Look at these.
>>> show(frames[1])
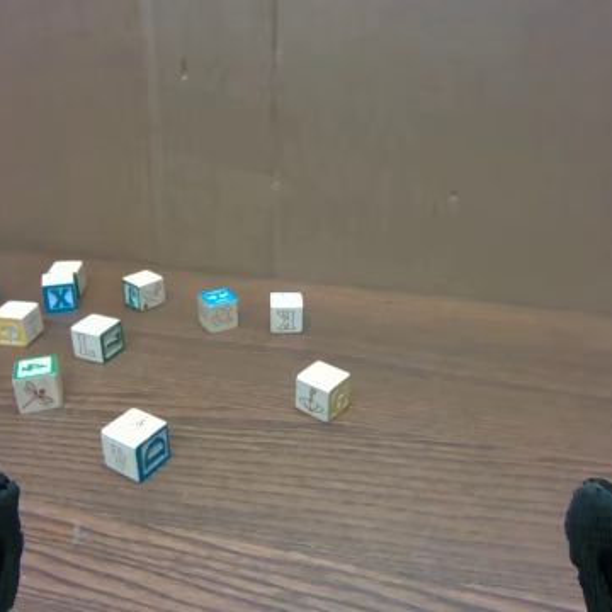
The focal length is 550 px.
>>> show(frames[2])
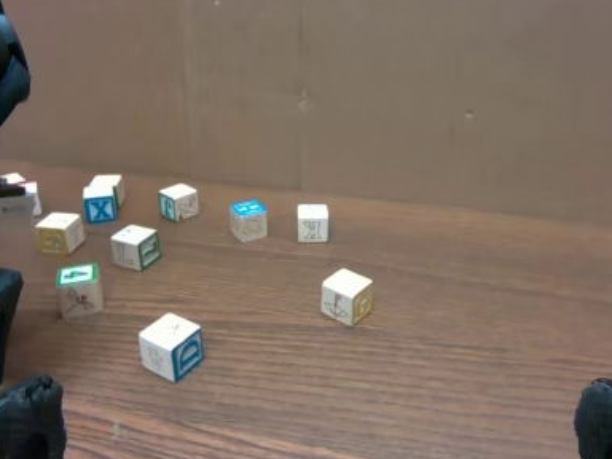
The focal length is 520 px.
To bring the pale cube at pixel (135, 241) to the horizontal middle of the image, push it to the right.
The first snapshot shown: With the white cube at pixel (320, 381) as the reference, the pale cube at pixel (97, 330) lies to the left in the picture.
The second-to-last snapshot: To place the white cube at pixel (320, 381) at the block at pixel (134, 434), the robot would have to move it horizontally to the left in the image.
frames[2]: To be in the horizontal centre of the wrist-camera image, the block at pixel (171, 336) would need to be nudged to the right.
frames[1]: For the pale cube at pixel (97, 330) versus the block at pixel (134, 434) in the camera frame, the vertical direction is up.
